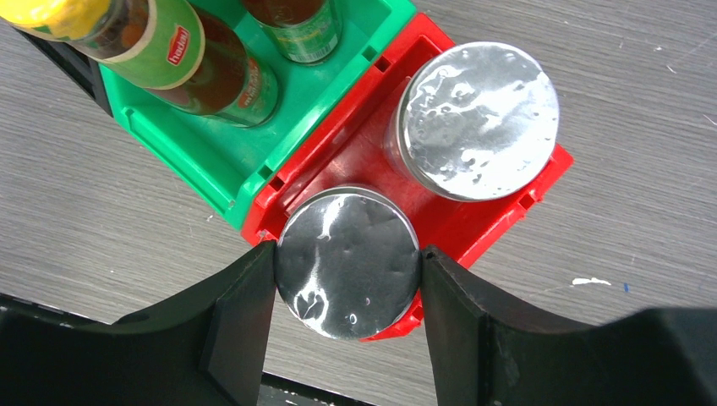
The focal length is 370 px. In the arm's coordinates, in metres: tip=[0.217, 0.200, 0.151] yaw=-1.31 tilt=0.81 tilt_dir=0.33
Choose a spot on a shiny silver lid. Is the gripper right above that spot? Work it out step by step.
Shiny silver lid: pixel (347, 262)
Where the gripper would land: (346, 251)
Offset right in the image ~ 0.002 m
Offset up in the image ~ -0.001 m
Image right, in the arm's axes = (cos(yaw), sin(yaw)) = (cos(-1.31), sin(-1.31)) = (0.258, -0.966)
Image up, in the arm's axes = (-sin(yaw), cos(yaw)) = (0.966, 0.258)
Move = offset right * image right + offset up * image up = 0.002 * (0.258, -0.966) + (-0.001) * (0.966, 0.258) = (0.000, -0.002) m
New position = tip + move = (0.217, 0.200) + (0.000, -0.002) = (0.217, 0.198) m
Distance to move = sqrt(0.000**2 + (-0.002)**2) = 0.002 m
Lined up (within 0.02 m)? 0.002 < 0.02, so yes
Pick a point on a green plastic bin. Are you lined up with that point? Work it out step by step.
Green plastic bin: pixel (225, 158)
Where the gripper would land: (346, 251)
Offset right in the image ~ -0.107 m
Offset up in the image ~ 0.047 m
Image right, in the arm's axes = (cos(yaw), sin(yaw)) = (cos(-1.31), sin(-1.31)) = (0.258, -0.966)
Image up, in the arm's axes = (-sin(yaw), cos(yaw)) = (0.966, 0.258)
Move = offset right * image right + offset up * image up = -0.107 * (0.258, -0.966) + 0.047 * (0.966, 0.258) = (0.018, 0.115) m
New position = tip + move = (0.217, 0.200) + (0.018, 0.115) = (0.235, 0.315) m
Distance to move = sqrt(0.018**2 + 0.115**2) = 0.116 m
Lined up (within 0.02 m)? 0.116 >= 0.02, so no
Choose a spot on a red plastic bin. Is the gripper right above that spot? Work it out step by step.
Red plastic bin: pixel (469, 228)
Where the gripper would land: (346, 251)
Offset right in the image ~ 0.070 m
Offset up in the image ~ -0.001 m
Image right, in the arm's axes = (cos(yaw), sin(yaw)) = (cos(-1.31), sin(-1.31)) = (0.258, -0.966)
Image up, in the arm's axes = (-sin(yaw), cos(yaw)) = (0.966, 0.258)
Move = offset right * image right + offset up * image up = 0.070 * (0.258, -0.966) + (-0.001) * (0.966, 0.258) = (0.017, -0.068) m
New position = tip + move = (0.217, 0.200) + (0.017, -0.068) = (0.234, 0.132) m
Distance to move = sqrt(0.017**2 + (-0.068)**2) = 0.070 m
Lined up (within 0.02 m)? 0.070 >= 0.02, so no
